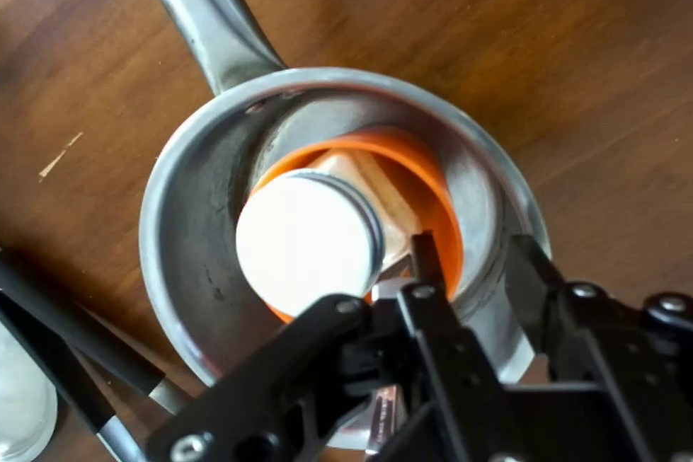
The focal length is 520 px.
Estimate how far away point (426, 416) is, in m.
0.088
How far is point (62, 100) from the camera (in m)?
0.273
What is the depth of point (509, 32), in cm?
22.6
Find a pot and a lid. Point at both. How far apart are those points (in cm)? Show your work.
Pot: at (308, 103), depth ≈ 24.4 cm
Lid: at (308, 236), depth ≈ 15.3 cm
Gap across the image ≈ 5.9 cm
Depth gap = 24.4 - 15.3 = 9.1 cm
Total distance = √(gap across the image² + depth gap²) = √(5.9² + 9.1²) = 10.8 cm
